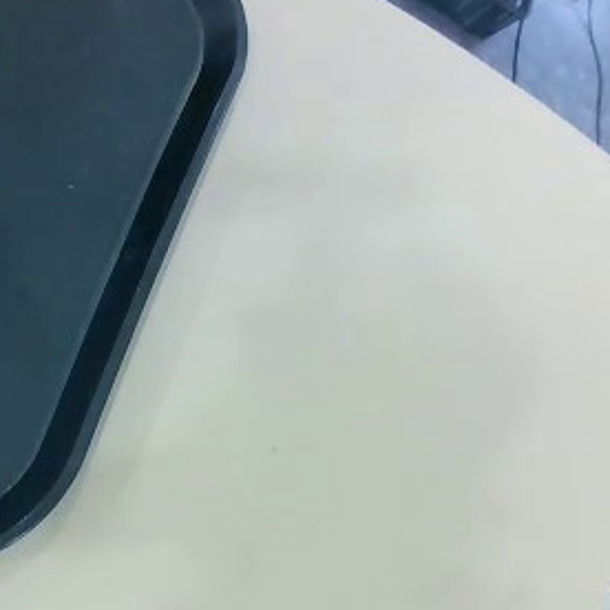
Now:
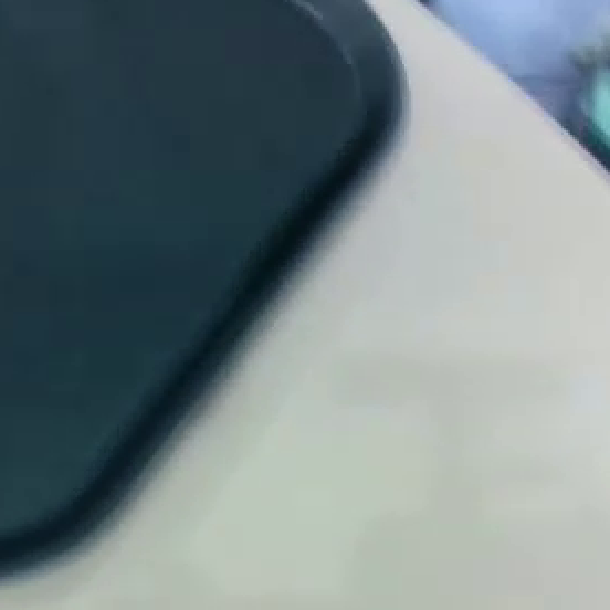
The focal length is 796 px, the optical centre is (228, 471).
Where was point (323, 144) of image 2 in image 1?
[175, 80]
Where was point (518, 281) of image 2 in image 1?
[380, 158]
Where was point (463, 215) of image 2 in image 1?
[316, 110]
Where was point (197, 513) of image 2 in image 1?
[153, 443]
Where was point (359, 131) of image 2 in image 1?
[204, 58]
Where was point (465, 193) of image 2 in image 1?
[314, 89]
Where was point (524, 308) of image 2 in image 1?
[391, 180]
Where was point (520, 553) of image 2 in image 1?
[437, 398]
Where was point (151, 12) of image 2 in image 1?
out of view
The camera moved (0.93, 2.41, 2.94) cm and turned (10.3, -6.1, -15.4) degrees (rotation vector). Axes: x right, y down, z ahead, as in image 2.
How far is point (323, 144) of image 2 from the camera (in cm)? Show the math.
In image 1: (175, 80)
Lens distortion: too large to triangulate
Depth by eye ≈ 27.0 cm
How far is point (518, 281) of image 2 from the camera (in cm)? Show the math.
In image 1: (380, 158)
Lens distortion: too large to triangulate
Depth by eye ≈ 28.7 cm
